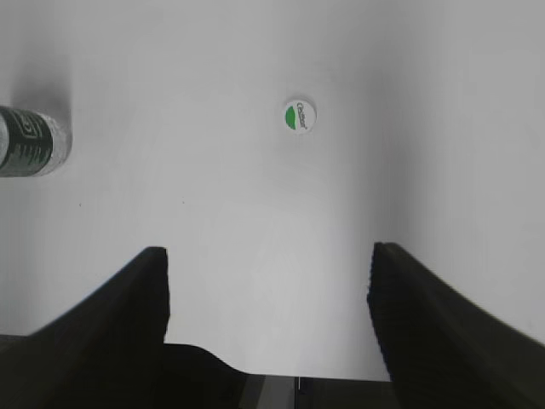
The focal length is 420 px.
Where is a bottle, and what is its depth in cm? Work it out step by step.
Location: (35, 142)
Opposite edges: (35, 112), (35, 175)
Size in the image = 175 - 112 = 63 px
Actual size: about 5.4 cm
Depth = focal length * actual size / size in the image = 420 * 5.4 / 63 = 36.0 cm
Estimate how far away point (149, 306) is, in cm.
10.3
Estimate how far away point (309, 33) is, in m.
0.371
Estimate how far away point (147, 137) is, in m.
0.390
